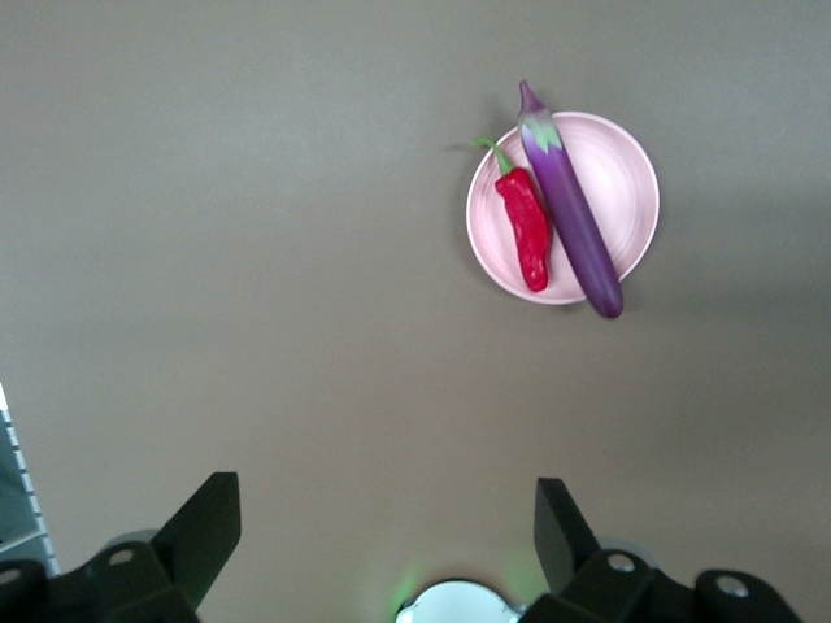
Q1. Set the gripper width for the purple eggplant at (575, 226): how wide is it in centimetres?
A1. 3.6

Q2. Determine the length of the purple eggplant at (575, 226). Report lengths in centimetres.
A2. 24.5

